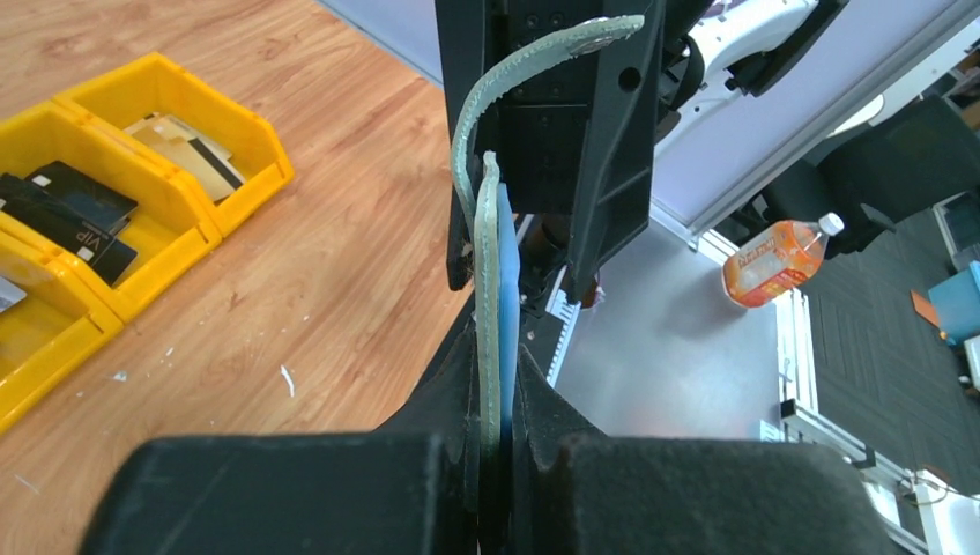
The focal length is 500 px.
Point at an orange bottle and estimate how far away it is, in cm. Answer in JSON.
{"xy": [777, 260], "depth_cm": 79.9}
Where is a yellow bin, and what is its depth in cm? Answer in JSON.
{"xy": [151, 86], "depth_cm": 53.4}
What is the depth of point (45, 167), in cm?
46.6
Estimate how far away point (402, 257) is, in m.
0.624
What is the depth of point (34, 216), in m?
0.433
